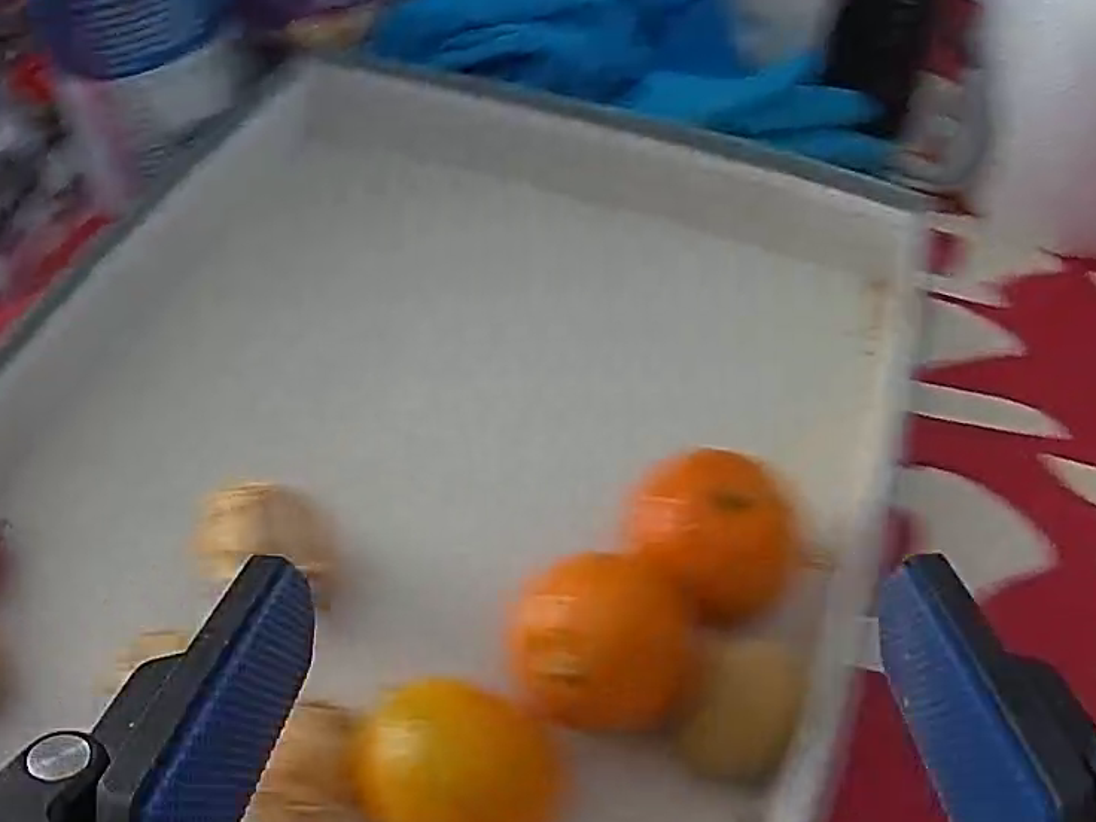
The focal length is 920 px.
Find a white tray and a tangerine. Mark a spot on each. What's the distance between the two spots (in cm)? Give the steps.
White tray: at (438, 306), depth ≈ 25.1 cm
Tangerine: at (596, 621), depth ≈ 15.7 cm
Offset in the image plane ≈ 7.3 cm
Depth offset = 25.1 − 15.7 = 9.4 cm
Total distance = √(offset in the image plane² + depth offset²) = √(7.3² + 9.4²) = 11.9 cm
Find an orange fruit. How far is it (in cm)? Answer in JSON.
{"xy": [454, 770], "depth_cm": 13.8}
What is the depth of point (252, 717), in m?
0.089
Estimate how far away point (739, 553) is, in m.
0.173
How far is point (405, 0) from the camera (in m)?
0.300
